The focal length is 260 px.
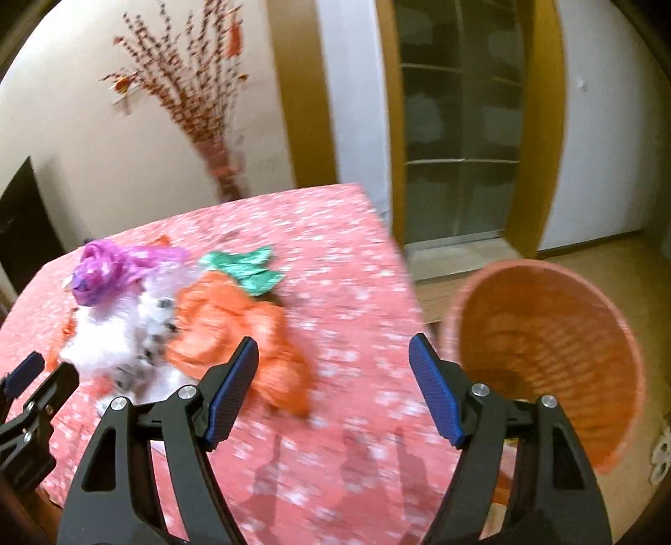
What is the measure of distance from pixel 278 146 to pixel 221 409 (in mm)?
924

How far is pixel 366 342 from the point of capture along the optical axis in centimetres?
20.6

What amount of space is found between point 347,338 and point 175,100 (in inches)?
22.69

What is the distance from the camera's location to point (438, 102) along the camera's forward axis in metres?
1.001

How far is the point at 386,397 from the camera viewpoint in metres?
0.166

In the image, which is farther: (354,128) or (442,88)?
(442,88)

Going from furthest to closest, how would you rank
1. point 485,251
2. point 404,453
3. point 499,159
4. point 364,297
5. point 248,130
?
point 485,251, point 499,159, point 248,130, point 364,297, point 404,453

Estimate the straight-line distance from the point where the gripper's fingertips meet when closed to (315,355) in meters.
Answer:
0.080

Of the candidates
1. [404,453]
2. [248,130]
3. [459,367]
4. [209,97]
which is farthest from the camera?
[248,130]

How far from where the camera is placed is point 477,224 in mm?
1485

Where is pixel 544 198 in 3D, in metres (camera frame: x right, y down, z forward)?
(1.197, -0.424, 1.060)

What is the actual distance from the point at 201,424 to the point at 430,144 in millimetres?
1402

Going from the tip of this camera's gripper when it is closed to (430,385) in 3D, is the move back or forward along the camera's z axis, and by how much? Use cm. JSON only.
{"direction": "back", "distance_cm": 4.5}

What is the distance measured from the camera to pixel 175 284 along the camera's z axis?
8.07 inches

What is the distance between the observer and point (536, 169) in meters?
1.062

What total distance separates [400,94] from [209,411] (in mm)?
984

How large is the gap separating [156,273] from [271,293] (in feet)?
0.397

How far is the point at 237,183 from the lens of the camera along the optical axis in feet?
1.927

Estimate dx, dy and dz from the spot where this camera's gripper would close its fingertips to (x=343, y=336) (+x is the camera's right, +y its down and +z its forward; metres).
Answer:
(0.007, 0.017, 0.085)

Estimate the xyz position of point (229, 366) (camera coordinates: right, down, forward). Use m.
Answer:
(-0.038, 0.034, 0.085)

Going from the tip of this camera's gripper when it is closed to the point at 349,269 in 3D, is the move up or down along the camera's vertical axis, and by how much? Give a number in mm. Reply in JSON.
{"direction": "up", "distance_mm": 40}

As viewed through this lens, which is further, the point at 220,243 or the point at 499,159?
the point at 499,159

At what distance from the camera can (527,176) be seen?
115.9cm

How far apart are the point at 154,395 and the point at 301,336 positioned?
14.4 centimetres

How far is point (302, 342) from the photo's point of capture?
8.36 inches

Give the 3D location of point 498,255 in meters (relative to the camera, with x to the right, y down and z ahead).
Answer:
(1.052, -0.108, 1.422)

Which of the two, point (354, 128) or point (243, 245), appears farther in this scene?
point (354, 128)
